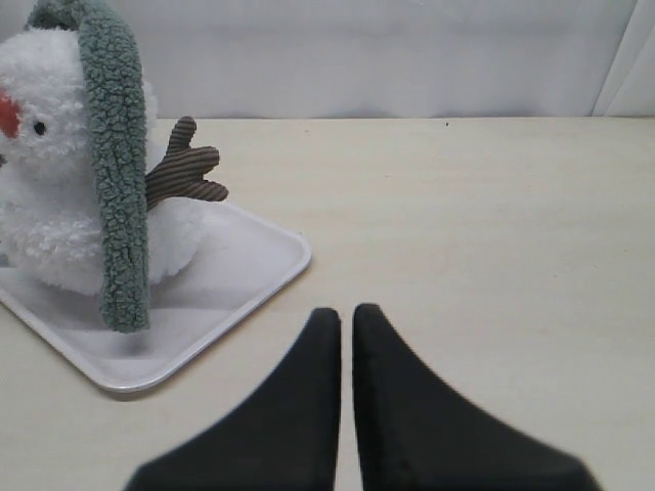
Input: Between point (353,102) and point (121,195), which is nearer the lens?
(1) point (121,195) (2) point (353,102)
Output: 1
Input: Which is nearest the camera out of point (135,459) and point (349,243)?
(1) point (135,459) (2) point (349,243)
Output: 1
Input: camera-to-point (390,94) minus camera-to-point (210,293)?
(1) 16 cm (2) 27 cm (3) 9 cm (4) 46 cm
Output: 2
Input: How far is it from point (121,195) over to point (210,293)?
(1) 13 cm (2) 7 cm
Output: 1
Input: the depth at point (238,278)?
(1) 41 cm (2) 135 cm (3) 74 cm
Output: 1
